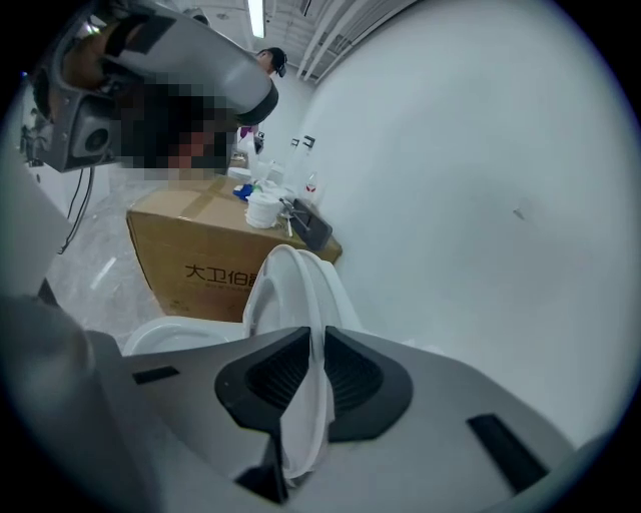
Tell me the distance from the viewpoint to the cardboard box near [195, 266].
0.490 m
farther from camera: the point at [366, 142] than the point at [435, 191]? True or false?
true
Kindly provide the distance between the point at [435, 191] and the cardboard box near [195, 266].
0.814 m
